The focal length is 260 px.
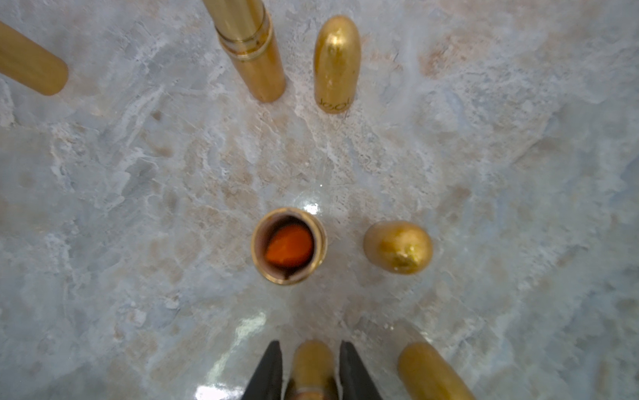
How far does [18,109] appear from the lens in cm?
12.8

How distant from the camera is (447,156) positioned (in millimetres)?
119

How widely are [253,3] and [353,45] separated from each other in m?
0.034

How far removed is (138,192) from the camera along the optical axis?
0.397 feet

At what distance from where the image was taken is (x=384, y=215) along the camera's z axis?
0.117 metres

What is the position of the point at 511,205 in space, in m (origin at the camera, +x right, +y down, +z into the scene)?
(0.085, 0.002, 0.115)

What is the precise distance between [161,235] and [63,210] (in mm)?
51

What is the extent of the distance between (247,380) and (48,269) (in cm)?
10.7

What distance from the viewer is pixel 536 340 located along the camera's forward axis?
0.355 ft

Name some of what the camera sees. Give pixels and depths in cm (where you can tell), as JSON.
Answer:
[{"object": "opened tube", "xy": [289, 244]}, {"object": "lipstick", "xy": [312, 369]}, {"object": "loose cap", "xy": [397, 246], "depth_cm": 8.1}]

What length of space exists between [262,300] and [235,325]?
16 millimetres

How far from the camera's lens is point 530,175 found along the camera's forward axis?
4.59 inches

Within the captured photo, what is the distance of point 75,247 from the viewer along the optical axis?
0.119m

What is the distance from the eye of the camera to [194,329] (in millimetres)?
113

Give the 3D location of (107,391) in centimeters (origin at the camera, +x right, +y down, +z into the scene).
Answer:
(-9.6, 8.1, 11.1)

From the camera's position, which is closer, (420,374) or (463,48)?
(420,374)

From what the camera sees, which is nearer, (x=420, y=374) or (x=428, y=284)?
(x=420, y=374)
